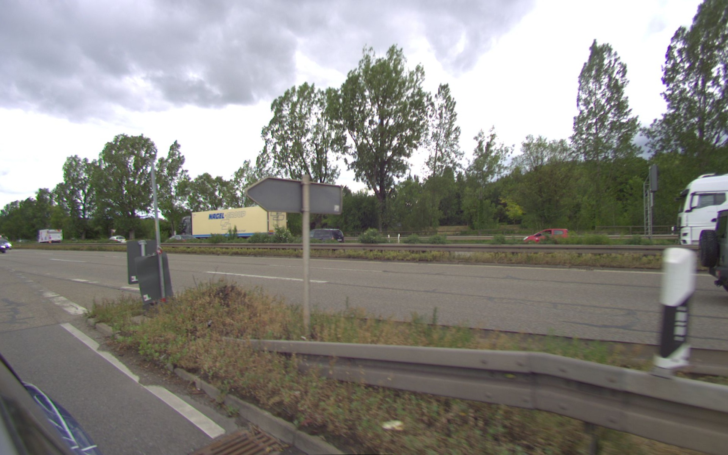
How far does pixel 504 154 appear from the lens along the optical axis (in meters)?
43.3

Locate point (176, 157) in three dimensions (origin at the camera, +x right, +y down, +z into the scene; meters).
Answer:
(-37.63, -13.86, 78.14)

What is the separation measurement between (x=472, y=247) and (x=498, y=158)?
28.6m

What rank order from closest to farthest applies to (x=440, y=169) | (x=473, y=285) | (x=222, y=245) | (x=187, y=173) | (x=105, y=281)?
(x=473, y=285), (x=105, y=281), (x=222, y=245), (x=440, y=169), (x=187, y=173)

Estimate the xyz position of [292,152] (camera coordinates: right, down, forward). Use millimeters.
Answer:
(-8619, -9361, 49651)

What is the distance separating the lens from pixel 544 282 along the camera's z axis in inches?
398

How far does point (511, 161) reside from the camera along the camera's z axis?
41081 mm

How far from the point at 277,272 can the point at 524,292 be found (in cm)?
895

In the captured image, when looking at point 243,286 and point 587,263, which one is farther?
point 587,263

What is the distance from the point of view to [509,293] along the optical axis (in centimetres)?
843

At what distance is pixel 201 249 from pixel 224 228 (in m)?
13.6

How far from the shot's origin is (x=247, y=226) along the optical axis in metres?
38.6

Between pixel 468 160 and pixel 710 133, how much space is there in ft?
68.4

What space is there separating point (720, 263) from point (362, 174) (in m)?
39.2

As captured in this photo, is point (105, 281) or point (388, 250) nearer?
point (105, 281)

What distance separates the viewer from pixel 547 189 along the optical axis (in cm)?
3969

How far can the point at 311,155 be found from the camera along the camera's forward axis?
5228 centimetres

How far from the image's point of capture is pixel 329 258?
1978 centimetres

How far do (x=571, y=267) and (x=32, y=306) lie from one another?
15457 millimetres

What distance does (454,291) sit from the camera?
8.93 m

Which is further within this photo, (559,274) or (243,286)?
(559,274)

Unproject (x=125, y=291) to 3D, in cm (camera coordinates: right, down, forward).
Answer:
(-625, 170, 1016)

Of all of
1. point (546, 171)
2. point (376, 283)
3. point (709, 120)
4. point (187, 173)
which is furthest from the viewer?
point (187, 173)
